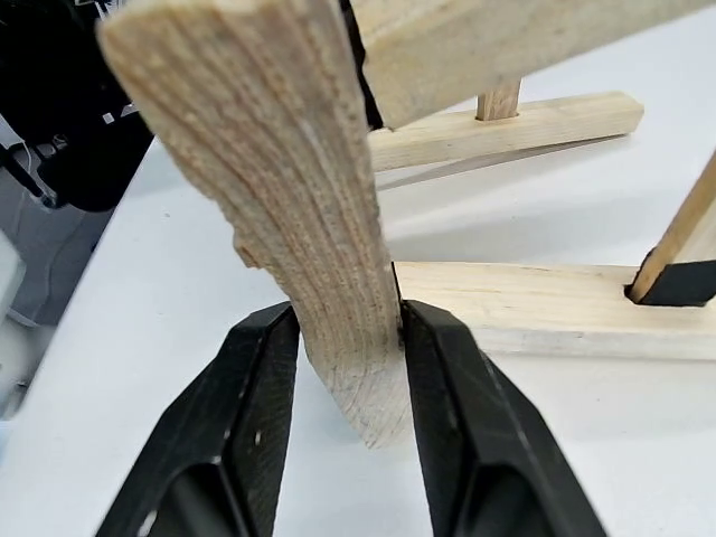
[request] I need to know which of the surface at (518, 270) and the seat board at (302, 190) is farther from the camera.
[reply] surface at (518, 270)
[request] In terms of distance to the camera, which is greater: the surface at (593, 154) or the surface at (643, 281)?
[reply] surface at (593, 154)
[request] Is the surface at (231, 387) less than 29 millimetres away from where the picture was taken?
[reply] no
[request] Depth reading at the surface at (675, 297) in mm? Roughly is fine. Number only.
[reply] 136
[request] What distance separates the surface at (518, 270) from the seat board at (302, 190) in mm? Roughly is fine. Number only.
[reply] 127
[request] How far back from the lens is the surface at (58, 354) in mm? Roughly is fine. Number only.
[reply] 211
